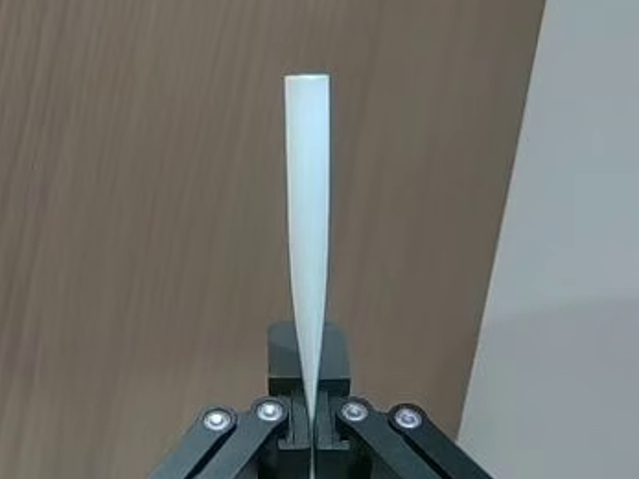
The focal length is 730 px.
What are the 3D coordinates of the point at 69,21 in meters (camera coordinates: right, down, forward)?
(-0.105, -0.091, 0.292)

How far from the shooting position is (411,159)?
1.874 feet

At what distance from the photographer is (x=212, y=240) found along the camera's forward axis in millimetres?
403

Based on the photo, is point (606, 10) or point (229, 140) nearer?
point (229, 140)

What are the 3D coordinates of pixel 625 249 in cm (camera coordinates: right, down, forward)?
(27.2, 0.8, 66.5)

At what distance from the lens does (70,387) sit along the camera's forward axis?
0.344m

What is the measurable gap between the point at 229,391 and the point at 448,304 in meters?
0.297

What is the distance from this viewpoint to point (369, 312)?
56.9 cm

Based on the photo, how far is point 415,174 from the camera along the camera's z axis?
58.3 centimetres

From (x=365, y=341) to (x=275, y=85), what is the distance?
9.51 inches

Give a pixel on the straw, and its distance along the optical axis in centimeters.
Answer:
[308, 221], 15.7 centimeters

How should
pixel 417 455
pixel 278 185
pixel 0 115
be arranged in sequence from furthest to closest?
pixel 278 185, pixel 0 115, pixel 417 455

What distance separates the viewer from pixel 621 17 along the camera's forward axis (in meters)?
0.663

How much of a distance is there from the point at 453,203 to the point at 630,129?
0.173 m

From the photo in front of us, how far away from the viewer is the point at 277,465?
0.155 meters

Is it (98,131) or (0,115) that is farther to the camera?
(98,131)

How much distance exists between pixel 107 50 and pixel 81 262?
0.097 metres

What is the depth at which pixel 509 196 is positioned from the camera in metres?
0.737
